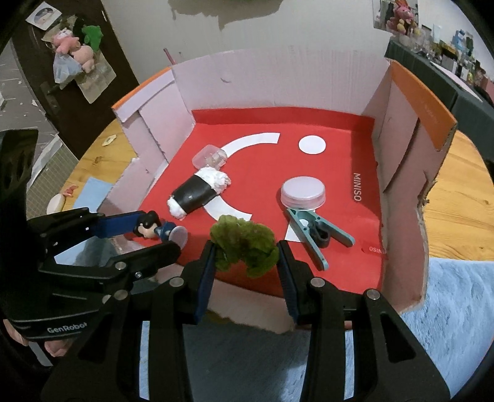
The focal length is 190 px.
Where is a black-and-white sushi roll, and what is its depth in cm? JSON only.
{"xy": [198, 193], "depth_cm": 17.8}
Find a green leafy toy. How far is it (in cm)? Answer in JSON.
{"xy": [245, 244], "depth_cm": 10.2}
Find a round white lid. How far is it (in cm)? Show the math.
Location: (303, 192)
Endpoints: (280, 193), (325, 193)
Size in pixels = 325 − 280 = 45 px
Physical size ≈ 3.8 cm
Depth = focal length × physical size ÷ size in pixels = 190 × 3.8 ÷ 45 = 16.0 cm
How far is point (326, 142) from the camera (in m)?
0.20
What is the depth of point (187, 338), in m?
0.12
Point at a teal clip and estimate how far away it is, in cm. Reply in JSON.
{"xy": [315, 235], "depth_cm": 13.3}
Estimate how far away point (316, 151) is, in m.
0.20
